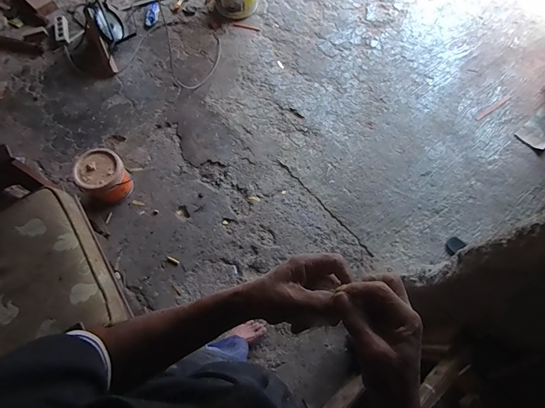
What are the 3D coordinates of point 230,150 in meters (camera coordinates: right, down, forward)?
(-0.214, -0.272, 1.631)

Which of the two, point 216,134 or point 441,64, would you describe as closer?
point 216,134

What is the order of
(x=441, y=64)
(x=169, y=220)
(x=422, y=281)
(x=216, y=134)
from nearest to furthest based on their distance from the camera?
(x=422, y=281)
(x=169, y=220)
(x=216, y=134)
(x=441, y=64)

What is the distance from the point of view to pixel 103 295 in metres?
0.980

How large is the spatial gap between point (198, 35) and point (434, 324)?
6.313 feet

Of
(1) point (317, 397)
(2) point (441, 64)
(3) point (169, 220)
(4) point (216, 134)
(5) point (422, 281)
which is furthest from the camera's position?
(2) point (441, 64)

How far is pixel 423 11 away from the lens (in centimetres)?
201.4

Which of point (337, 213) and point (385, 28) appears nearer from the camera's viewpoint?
point (337, 213)

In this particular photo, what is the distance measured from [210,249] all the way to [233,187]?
317 millimetres

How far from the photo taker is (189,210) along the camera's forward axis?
1.504 metres

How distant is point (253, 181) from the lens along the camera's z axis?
1.570m

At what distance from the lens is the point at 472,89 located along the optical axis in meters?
1.784

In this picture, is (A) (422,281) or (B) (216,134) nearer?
(A) (422,281)

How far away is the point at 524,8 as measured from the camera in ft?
6.568

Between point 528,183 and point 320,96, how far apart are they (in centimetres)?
112.1

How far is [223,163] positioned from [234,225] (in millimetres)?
333

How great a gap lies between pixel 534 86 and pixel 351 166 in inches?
45.77

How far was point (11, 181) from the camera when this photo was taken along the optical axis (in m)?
1.019

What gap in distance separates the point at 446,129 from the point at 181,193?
4.563 ft

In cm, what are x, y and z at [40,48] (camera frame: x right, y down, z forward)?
(-131.4, -88.0, 181.0)

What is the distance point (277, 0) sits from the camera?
2.057 meters

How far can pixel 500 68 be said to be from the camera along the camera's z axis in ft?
6.059

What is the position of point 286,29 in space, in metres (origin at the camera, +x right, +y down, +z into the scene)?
(0.082, -1.063, 1.963)
